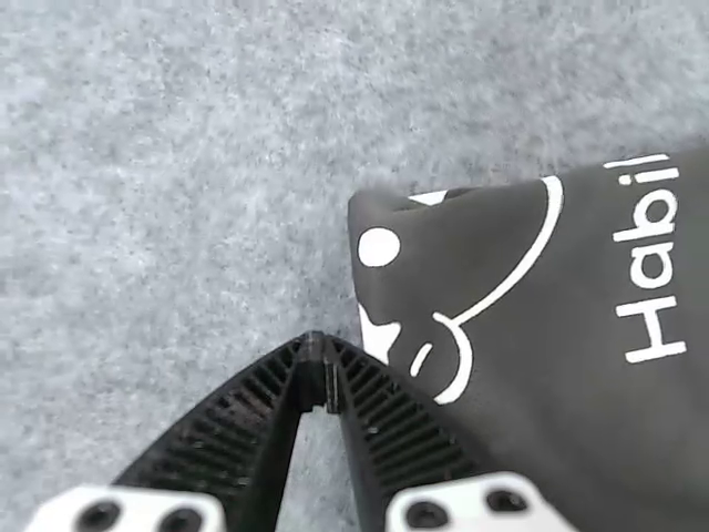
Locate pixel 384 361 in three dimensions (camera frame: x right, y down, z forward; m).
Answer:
(0.011, 0.026, 0.131)

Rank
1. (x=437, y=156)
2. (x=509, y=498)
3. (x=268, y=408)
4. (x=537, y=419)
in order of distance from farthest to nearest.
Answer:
(x=437, y=156)
(x=537, y=419)
(x=268, y=408)
(x=509, y=498)

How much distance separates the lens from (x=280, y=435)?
0.327 feet

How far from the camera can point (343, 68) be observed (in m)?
0.156

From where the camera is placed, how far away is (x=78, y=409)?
0.445 feet

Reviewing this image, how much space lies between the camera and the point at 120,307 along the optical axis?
0.140 meters

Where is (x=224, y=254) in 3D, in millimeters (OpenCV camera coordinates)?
(-34, -2, 145)

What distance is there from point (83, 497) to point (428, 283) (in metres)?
0.090

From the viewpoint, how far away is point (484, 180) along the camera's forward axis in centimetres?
15.7

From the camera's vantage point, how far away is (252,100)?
0.152m

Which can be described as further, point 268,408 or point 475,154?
point 475,154

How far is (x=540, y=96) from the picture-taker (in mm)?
163

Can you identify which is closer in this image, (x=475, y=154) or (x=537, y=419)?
(x=537, y=419)

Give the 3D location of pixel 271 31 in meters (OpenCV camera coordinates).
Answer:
(-0.022, -0.070, 0.155)

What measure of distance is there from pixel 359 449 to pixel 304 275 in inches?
2.62

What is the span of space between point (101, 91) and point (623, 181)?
150 millimetres

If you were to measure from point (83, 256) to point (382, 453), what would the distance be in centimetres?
10.1

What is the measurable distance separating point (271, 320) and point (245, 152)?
5.0 centimetres

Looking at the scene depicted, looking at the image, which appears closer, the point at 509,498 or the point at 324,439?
the point at 509,498

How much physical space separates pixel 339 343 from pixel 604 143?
11.1cm

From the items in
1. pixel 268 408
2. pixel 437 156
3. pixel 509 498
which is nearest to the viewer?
pixel 509 498

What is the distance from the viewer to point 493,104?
0.527 ft

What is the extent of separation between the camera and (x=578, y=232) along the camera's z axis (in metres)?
0.139
